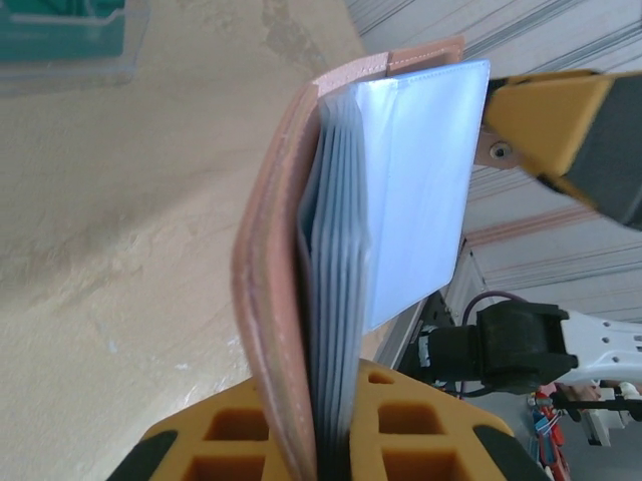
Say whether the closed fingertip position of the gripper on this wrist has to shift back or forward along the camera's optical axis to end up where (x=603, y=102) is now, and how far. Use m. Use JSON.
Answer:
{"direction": "forward", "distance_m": 0.045}

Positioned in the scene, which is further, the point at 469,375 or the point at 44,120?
the point at 469,375

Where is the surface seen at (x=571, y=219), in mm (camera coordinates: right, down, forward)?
(415, -29, 632)

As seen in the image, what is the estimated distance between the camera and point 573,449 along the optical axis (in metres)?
1.262

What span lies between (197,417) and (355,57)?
56.2cm

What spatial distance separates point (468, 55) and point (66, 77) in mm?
554

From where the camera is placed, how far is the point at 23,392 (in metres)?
0.176

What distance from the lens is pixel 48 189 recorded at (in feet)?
0.671

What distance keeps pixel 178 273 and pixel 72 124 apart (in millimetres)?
106

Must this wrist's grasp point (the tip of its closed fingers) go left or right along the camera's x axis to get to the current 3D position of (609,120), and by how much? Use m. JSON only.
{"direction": "right", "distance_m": 0.106}

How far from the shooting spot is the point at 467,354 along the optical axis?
1.382 ft

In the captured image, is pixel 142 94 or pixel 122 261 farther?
pixel 142 94

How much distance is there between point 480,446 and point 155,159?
25.5 centimetres

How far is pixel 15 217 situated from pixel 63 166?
0.126 ft

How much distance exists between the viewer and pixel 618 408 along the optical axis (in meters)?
0.807

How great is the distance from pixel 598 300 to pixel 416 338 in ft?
1.389

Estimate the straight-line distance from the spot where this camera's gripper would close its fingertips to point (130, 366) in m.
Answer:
0.164

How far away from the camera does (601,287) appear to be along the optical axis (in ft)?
2.170

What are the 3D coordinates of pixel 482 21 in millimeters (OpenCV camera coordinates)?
(239, -314, 562)

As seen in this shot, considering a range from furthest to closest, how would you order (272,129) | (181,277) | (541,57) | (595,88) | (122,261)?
(541,57), (272,129), (181,277), (122,261), (595,88)

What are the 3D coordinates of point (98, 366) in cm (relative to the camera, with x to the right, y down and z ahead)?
(-11.4, 6.7, 20.2)

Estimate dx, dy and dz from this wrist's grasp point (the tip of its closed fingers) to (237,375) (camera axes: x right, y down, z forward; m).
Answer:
(-0.055, 0.060, 0.173)

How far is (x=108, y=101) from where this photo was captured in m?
0.243

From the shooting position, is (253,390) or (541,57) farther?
(541,57)

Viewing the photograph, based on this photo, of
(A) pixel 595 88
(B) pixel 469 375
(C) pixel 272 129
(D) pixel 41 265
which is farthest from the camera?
(B) pixel 469 375

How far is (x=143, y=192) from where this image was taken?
0.246 m

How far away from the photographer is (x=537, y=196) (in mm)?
638
